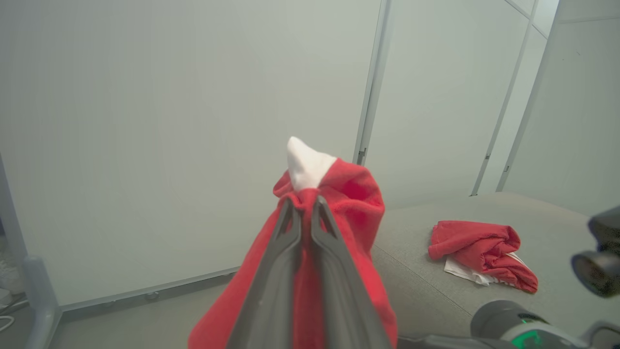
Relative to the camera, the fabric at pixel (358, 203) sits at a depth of 4.6 inches.
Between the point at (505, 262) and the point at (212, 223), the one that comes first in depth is the point at (505, 262).
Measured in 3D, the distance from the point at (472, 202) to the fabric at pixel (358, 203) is 38.7 inches.
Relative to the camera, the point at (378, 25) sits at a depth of 31.1 inches.
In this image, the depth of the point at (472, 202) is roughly 35.3 inches.
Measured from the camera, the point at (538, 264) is 20.3 inches away.
